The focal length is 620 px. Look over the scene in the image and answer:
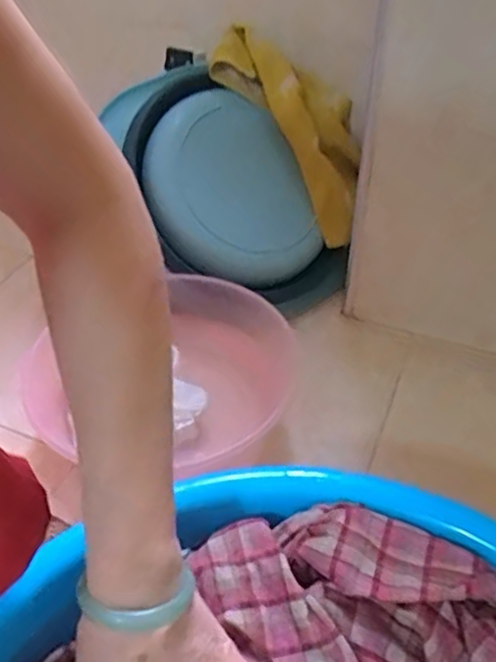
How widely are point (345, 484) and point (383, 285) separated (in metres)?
0.44

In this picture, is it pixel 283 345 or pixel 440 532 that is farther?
pixel 283 345

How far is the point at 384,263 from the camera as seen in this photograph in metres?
0.84

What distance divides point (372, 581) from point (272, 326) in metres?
0.36

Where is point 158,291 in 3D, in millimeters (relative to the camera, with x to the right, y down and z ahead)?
(-50, -23, 348)

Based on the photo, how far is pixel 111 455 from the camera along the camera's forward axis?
0.35 meters

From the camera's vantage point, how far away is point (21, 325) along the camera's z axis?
0.98 meters

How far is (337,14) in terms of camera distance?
755 millimetres

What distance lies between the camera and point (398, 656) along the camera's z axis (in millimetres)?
402

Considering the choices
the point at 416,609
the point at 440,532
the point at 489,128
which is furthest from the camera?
the point at 489,128

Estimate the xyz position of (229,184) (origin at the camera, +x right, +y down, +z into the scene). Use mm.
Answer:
(-25, -193, 808)

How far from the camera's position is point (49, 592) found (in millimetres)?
423

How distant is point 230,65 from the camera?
2.663 ft

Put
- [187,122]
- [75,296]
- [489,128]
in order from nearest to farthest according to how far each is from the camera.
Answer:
[75,296] < [489,128] < [187,122]

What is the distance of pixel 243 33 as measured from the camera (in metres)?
0.81

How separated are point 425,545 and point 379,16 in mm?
539

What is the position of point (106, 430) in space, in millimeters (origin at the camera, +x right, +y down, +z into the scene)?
(-78, 55, 345)

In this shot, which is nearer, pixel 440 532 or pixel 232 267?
pixel 440 532

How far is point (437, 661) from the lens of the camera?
1.289 ft

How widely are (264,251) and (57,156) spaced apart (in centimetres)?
54.5

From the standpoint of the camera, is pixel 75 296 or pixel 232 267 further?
pixel 232 267

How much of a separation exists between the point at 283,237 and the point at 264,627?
53.0cm

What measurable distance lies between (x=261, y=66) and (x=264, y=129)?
0.08 meters
